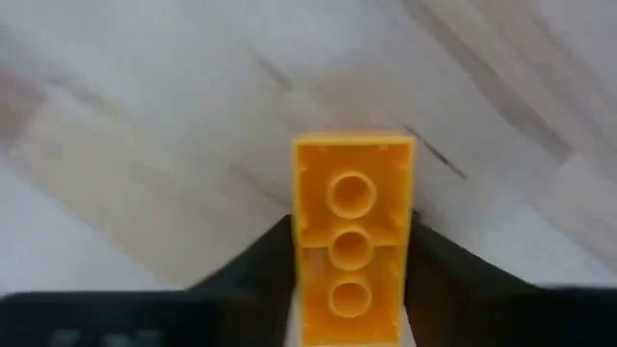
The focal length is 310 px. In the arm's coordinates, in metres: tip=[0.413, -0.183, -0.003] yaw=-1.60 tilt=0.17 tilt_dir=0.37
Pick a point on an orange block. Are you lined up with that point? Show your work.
Orange block: pixel (352, 222)
Going straight down, the gripper lands at: (342, 228)
Error right in the image ≈ 0.002 m
Error up in the image ≈ 0.010 m
Image right, in the arm's axes = (cos(yaw), sin(yaw)) = (cos(-1.60), sin(-1.60)) = (-0.029, -1.000)
Image up, in the arm's axes = (-sin(yaw), cos(yaw)) = (1.000, -0.029)
Move = error right × image right + error up × image up = 0.002 × (-0.029, -1.000) + 0.010 × (1.000, -0.029) = (0.010, -0.002) m
Goal = tip + move = (0.413, -0.183) + (0.010, -0.002) = (0.423, -0.185) m
Distance to move = √(0.010² + (-0.002)²) = 0.010 m
Lined up (within 0.02 m)? 0.010 < 0.02, so yes
